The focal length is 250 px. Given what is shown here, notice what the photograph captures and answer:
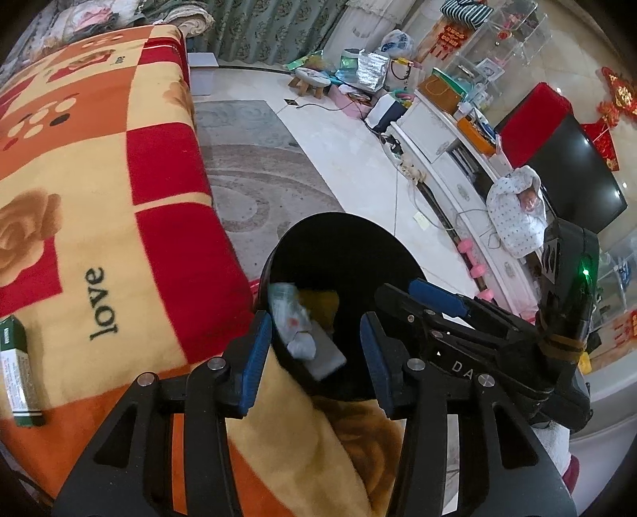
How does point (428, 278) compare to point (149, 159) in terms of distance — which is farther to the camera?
point (428, 278)

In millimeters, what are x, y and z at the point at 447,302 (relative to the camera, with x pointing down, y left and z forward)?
(36, -112, 186)

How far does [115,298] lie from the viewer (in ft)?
0.418

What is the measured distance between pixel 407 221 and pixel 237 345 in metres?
1.239

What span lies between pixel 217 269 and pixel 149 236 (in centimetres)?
6.3

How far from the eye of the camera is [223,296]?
0.548 ft

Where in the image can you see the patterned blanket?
(100, 199)

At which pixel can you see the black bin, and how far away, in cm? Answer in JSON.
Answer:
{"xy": [342, 239], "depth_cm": 30.2}

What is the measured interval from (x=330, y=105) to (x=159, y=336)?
183.0cm

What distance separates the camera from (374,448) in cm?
16.7

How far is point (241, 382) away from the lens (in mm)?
71

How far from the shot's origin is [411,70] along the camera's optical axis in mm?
1324

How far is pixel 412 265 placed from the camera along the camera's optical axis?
0.953 feet

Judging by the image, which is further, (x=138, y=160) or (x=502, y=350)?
(x=138, y=160)

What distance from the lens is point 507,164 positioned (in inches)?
38.35

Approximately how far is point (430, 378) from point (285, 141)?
1209 mm

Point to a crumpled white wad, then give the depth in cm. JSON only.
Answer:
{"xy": [301, 345], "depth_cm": 32.1}

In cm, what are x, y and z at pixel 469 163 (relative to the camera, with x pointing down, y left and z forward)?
(-58.6, -93.1, 119.1)

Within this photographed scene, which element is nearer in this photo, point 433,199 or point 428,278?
point 428,278

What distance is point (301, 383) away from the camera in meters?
0.178
